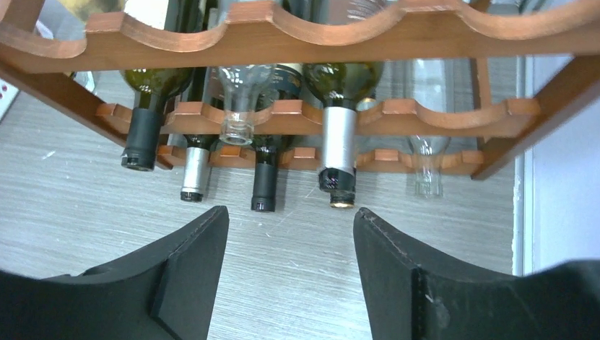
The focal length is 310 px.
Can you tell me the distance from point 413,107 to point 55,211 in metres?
0.514

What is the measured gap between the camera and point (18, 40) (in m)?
0.211

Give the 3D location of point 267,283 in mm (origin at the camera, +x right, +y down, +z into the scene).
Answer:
(-39, 138, 376)

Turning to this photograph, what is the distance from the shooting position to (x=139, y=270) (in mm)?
73

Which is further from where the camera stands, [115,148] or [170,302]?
[115,148]

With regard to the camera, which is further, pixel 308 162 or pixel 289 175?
pixel 289 175

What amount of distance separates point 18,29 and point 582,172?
1.620 feet

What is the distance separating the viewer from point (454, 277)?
0.065 meters

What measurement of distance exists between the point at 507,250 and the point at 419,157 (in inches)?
5.55

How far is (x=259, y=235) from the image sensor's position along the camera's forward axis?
1.301 ft

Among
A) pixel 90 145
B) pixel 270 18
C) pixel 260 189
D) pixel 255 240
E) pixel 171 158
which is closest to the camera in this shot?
pixel 270 18

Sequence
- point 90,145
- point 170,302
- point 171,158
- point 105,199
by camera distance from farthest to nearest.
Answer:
point 90,145 > point 105,199 > point 171,158 > point 170,302

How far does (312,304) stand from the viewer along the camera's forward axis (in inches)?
14.21

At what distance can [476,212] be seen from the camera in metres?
0.364

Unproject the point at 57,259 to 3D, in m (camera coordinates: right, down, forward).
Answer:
(-0.344, 0.127, 0.432)

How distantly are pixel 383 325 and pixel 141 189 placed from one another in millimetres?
430

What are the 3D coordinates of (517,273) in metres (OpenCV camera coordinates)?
(0.236, 0.112, 0.337)

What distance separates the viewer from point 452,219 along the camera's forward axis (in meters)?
0.366

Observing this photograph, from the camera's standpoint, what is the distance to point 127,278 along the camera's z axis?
0.063 meters

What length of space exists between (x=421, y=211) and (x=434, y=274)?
0.329 metres

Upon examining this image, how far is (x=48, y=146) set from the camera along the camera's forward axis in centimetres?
49.8

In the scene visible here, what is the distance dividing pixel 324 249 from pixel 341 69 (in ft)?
0.710

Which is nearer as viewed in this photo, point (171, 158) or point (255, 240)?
point (255, 240)
